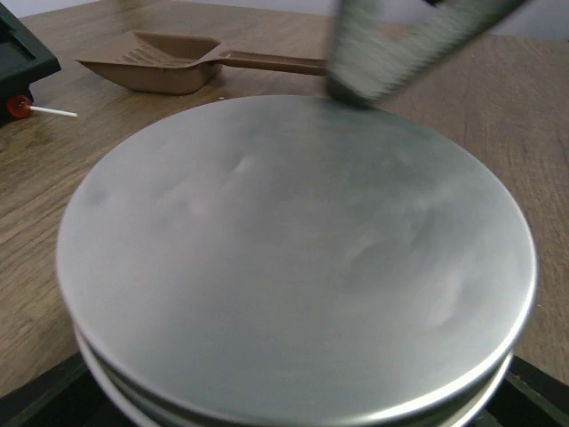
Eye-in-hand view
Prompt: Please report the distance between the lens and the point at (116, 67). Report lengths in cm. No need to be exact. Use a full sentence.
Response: The camera's distance to the point at (116, 67) comes out to 26 cm.

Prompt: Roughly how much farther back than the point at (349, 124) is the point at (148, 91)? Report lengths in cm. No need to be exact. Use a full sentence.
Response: The camera's distance to the point at (148, 91) is greater than its distance to the point at (349, 124) by 18 cm.

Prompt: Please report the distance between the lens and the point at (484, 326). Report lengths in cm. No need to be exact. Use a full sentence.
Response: The distance between the lens and the point at (484, 326) is 4 cm.

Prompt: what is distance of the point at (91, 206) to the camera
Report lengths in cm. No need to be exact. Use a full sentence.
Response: From the lens, the point at (91, 206) is about 6 cm away.

